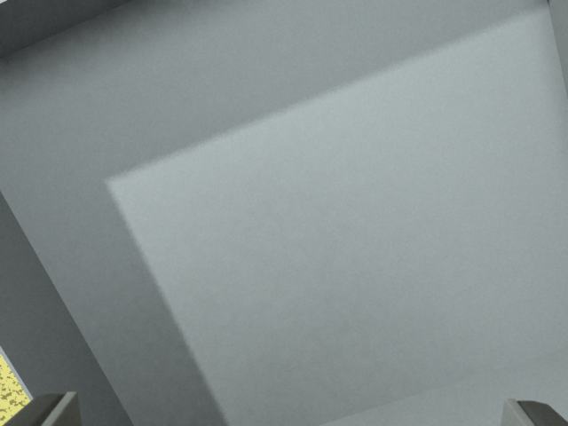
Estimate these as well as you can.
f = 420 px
1. What depth would a depth sensor at the camera report for the bin seen at <285, 209>?
A: 23.2 centimetres
B: 38.4 centimetres
C: 63.6 centimetres
A
2. Report the depth value at the surface at <295, 292>.
A: 24.4 centimetres
B: 53.6 centimetres
A
3. Work out how far the surface at <385, 405> is from the camera's viewpoint.
A: 47.9 centimetres
B: 159.0 centimetres
C: 26.3 centimetres
D: 87.3 centimetres
C
4. What is the depth value of the surface at <60, 277>?
A: 41.2 centimetres
B: 69.7 centimetres
C: 14.4 centimetres
D: 24.3 centimetres
D
